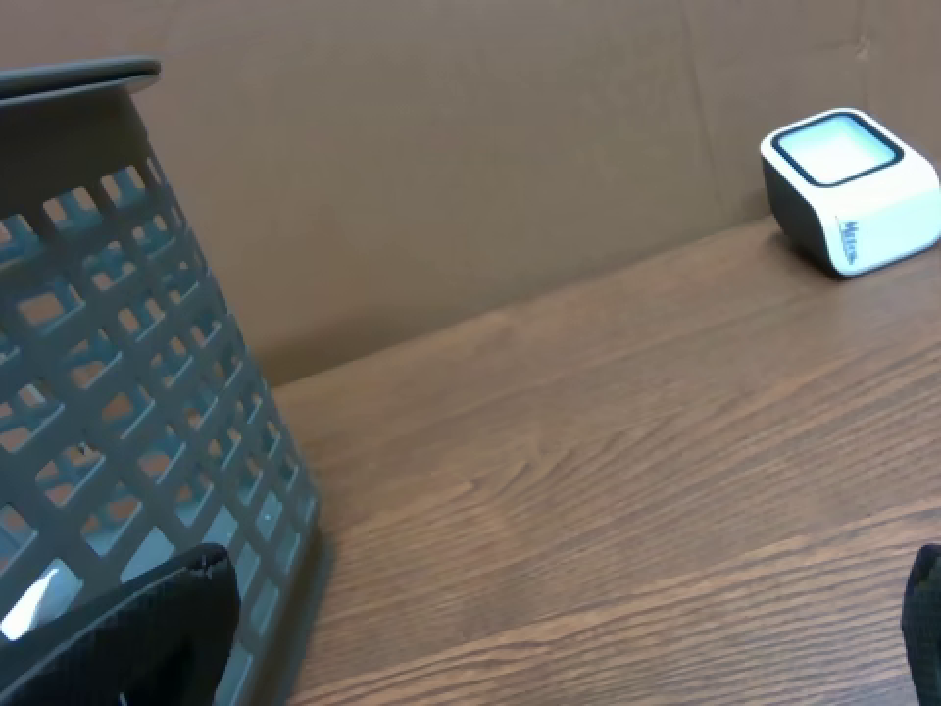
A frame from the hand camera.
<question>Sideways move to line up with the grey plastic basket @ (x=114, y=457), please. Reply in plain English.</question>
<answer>I'd say 15.8 cm left.</answer>
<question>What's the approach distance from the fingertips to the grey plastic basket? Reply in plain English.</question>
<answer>The grey plastic basket: 11.5 cm.</answer>
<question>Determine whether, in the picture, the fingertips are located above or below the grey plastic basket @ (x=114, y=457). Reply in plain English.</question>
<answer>In the picture, the fingertips are below the grey plastic basket @ (x=114, y=457).</answer>
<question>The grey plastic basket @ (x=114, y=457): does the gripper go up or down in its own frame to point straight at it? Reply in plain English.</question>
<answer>It's down.</answer>
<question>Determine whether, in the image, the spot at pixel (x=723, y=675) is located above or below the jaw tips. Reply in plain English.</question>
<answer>In the image, the spot at pixel (x=723, y=675) is below the jaw tips.</answer>
